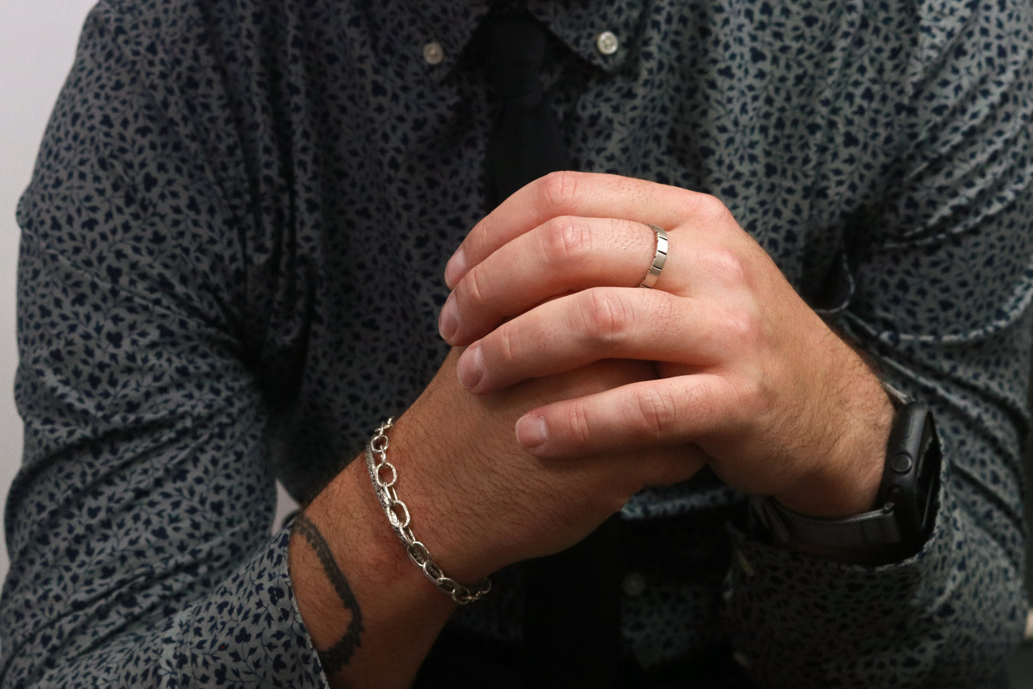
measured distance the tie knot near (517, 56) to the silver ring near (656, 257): 13 cm.
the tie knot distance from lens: 53 cm.
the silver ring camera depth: 45 cm.
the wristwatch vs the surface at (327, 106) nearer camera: The wristwatch.
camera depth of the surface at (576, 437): 44 cm.
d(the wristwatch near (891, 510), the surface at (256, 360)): 29 cm.
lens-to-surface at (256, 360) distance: 62 cm.
